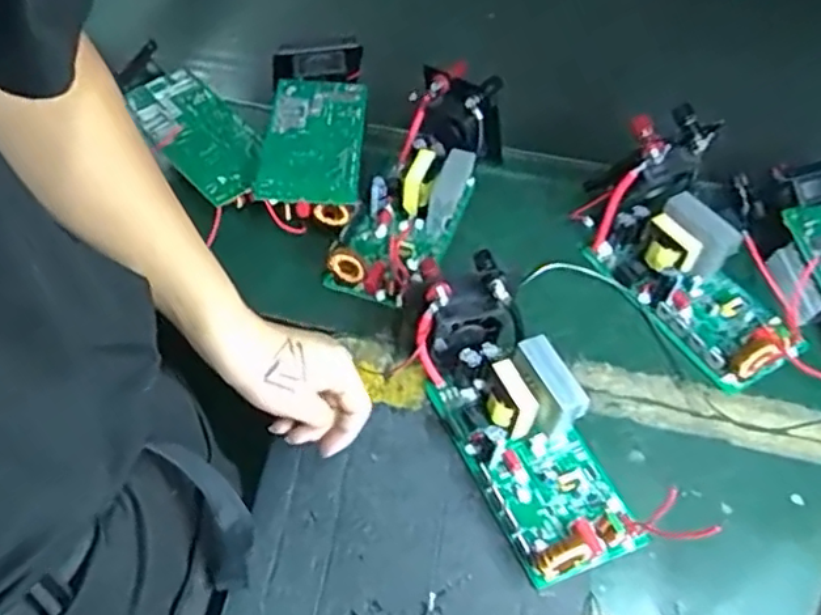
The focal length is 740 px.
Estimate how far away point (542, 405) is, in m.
0.53
